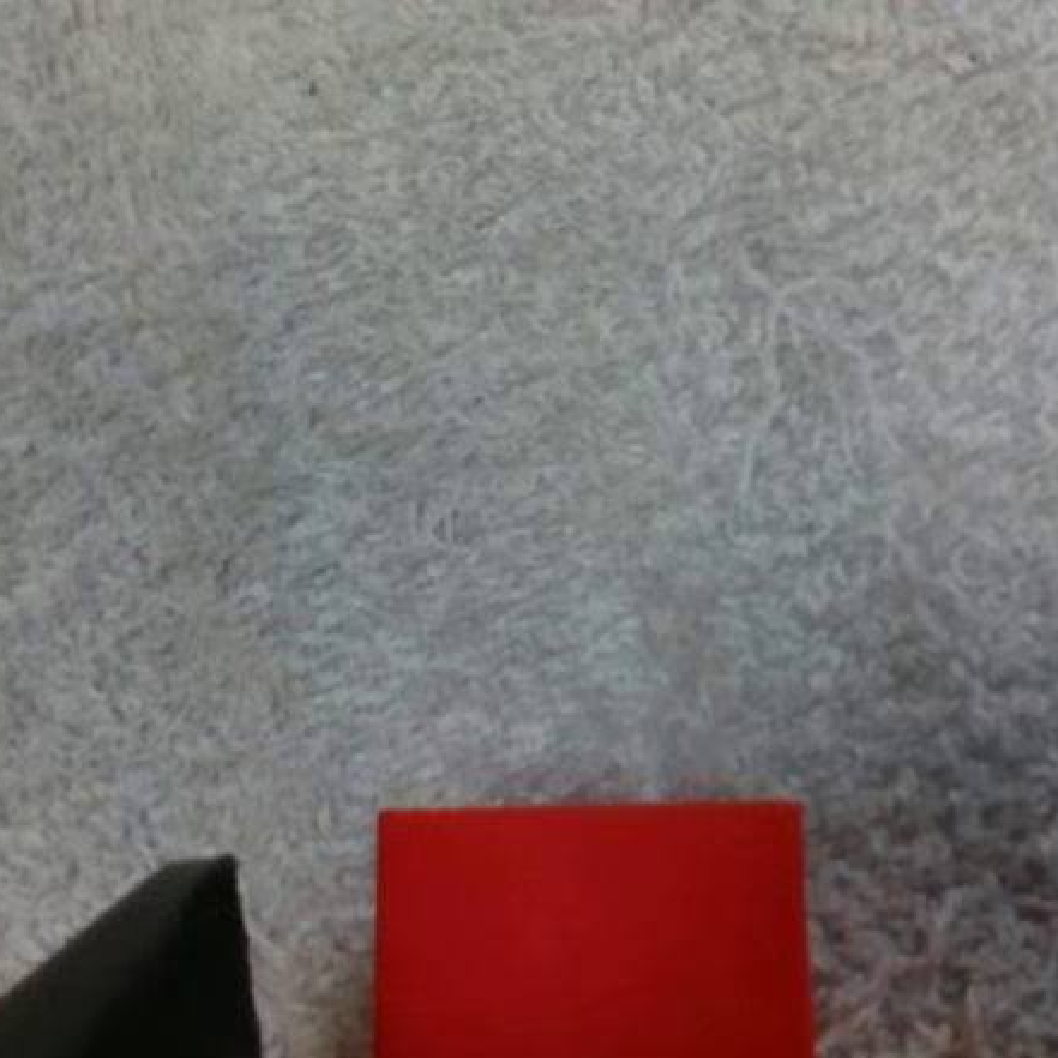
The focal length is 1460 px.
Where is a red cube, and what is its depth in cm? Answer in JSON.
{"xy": [593, 970], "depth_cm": 12.3}
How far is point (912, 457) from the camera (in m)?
0.171
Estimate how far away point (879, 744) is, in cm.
16.4
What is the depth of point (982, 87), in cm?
18.2
